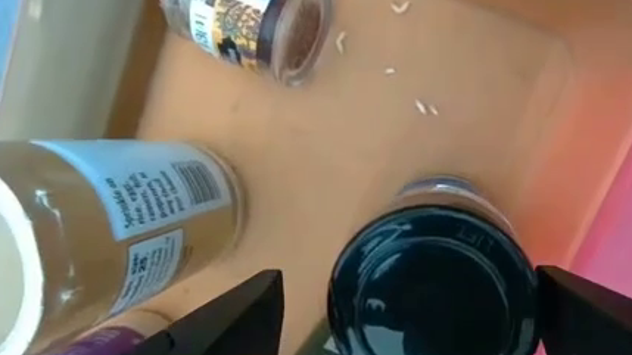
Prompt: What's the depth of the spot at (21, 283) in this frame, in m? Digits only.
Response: 0.109

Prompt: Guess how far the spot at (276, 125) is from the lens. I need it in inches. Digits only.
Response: 8.1

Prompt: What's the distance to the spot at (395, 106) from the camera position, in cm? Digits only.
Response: 19.0

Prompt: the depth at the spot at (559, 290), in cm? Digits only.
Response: 8.8

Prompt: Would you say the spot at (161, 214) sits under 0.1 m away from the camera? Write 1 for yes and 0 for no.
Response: 0

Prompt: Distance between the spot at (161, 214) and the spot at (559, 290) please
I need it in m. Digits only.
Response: 0.114

